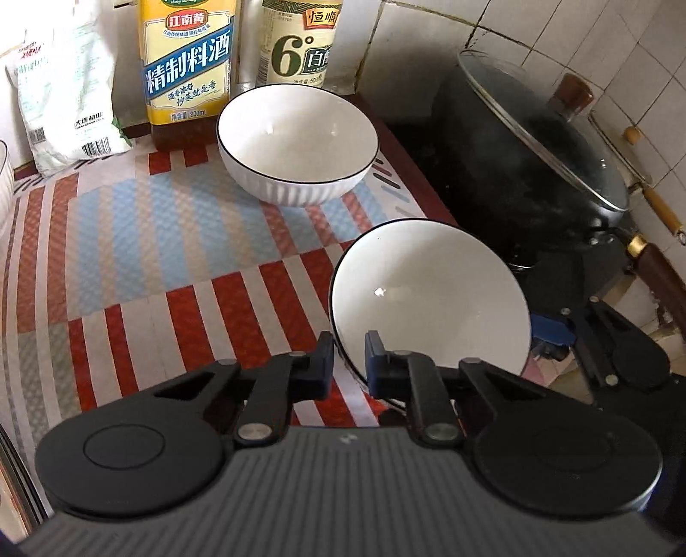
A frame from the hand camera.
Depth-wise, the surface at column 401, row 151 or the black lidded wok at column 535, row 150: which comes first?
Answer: The black lidded wok at column 535, row 150.
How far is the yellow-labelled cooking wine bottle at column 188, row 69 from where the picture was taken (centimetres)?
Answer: Roughly 18.5 centimeters.
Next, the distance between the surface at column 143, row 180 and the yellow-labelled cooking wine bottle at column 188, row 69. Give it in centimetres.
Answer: It's about 9.9 centimeters.
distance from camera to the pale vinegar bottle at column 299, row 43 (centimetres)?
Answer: The camera is 20.8 centimeters from the pale vinegar bottle at column 299, row 43.
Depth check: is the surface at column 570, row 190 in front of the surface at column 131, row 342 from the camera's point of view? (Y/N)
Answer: N.
